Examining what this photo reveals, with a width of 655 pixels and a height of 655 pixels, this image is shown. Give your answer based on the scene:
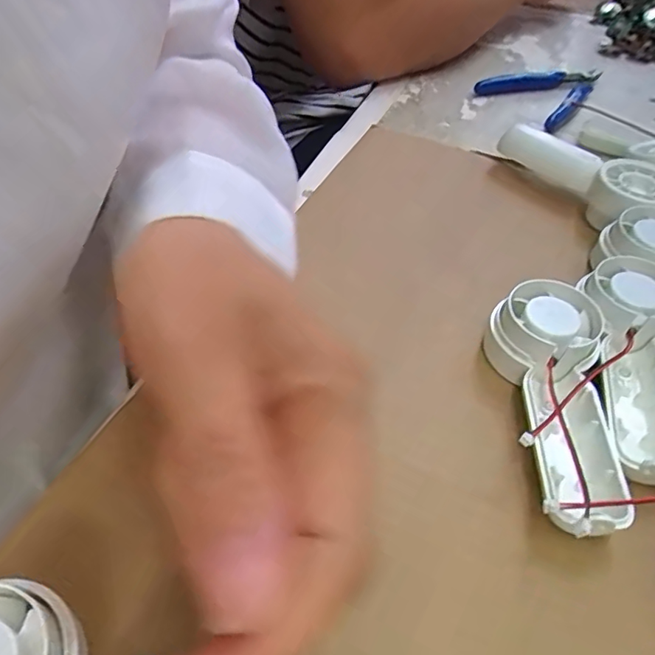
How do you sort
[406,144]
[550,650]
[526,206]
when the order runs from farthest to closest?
[406,144] > [526,206] > [550,650]

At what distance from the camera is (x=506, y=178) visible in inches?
13.72

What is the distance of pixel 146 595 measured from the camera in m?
0.17

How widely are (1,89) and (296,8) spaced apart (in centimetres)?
41.7

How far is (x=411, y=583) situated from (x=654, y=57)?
528mm

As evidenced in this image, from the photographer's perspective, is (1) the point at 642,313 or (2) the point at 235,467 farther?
(1) the point at 642,313

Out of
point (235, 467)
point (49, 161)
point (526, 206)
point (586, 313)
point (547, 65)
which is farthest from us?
point (547, 65)

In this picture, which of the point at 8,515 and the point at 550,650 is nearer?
the point at 550,650

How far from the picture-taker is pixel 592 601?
0.578 feet

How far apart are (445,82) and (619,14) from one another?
0.713 feet

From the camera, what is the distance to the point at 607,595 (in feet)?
0.58

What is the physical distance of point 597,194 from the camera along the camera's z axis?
29.9cm

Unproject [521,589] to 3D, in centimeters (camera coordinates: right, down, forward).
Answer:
(6.6, 8.9, 17.8)

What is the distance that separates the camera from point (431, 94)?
0.45 m

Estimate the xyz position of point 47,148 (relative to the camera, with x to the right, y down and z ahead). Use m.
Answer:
(-0.076, -0.049, 0.142)

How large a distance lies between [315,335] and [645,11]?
22.96 inches

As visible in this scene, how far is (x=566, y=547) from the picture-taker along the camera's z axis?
0.610 ft

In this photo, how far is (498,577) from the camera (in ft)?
0.59

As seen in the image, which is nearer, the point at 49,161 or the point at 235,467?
the point at 235,467

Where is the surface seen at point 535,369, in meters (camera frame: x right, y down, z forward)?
(0.089, 0.018, 0.223)

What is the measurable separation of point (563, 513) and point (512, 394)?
63 mm

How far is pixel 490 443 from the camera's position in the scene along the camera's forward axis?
21.7 cm
